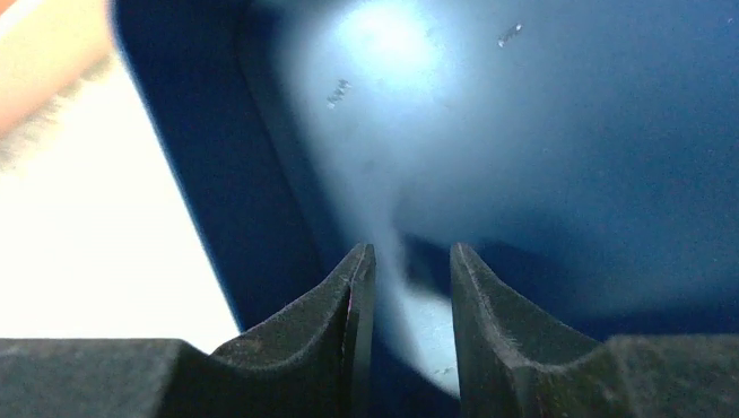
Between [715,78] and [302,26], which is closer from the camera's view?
[715,78]

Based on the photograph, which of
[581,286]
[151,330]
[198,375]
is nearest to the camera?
[198,375]

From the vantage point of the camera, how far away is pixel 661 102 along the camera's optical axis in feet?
0.447

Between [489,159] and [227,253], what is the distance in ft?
0.279

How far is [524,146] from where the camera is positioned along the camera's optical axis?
15.2 cm

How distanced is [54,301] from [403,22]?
0.656 feet

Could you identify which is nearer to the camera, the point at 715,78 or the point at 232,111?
the point at 715,78

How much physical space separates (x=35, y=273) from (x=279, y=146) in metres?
0.141

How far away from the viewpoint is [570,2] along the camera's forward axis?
5.51 inches

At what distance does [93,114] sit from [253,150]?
8.4 centimetres

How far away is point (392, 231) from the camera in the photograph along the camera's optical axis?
0.173m

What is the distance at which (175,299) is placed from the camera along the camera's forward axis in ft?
0.698

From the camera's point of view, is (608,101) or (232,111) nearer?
(608,101)

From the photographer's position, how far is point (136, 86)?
0.441ft

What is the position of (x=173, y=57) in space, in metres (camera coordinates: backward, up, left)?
(-0.148, 0.045, 0.057)

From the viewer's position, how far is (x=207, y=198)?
0.144 m

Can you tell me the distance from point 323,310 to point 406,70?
0.319 feet

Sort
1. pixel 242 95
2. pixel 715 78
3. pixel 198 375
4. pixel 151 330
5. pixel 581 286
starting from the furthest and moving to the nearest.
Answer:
pixel 151 330 > pixel 242 95 > pixel 581 286 > pixel 715 78 > pixel 198 375

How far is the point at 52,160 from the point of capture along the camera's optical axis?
221mm

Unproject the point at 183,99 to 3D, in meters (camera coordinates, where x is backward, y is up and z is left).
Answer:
(-0.148, 0.032, 0.054)

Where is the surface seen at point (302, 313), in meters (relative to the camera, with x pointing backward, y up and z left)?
(-0.092, -0.019, 0.012)

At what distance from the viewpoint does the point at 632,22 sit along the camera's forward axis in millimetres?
135
